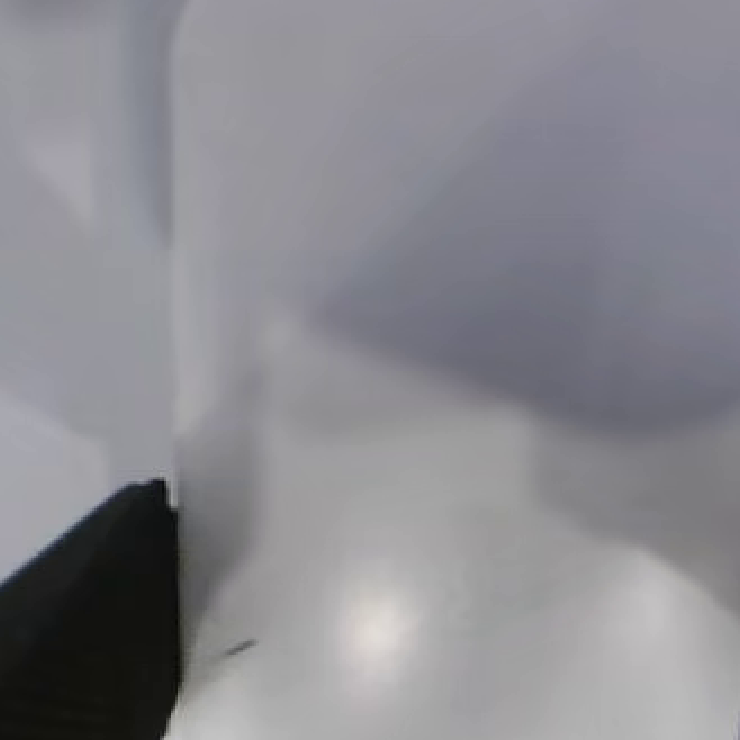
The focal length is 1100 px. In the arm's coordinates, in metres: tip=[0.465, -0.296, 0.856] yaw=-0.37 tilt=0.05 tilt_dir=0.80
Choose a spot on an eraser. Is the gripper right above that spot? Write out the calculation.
Eraser: pixel (495, 268)
Where the gripper would land: (489, 548)
Error right in the image ≈ 0.000 m
Error up in the image ≈ 0.032 m
Image right, in the arm's axes = (cos(yaw), sin(yaw)) = (cos(-0.37), sin(-0.37)) = (0.932, -0.362)
Image up, in the arm's axes = (-sin(yaw), cos(yaw)) = (0.362, 0.932)
Move = error right × image right + error up × image up = 0.000 × (0.932, -0.362) + 0.032 × (0.362, 0.932) = (0.012, 0.030) m
New position = tip + move = (0.465, -0.296) + (0.012, 0.030) = (0.477, -0.266) m
Length of the move = √(0.012² + 0.030²) = 0.032 m
Lined up (within 0.02 m)? 0.032 ≥ 0.02, so no
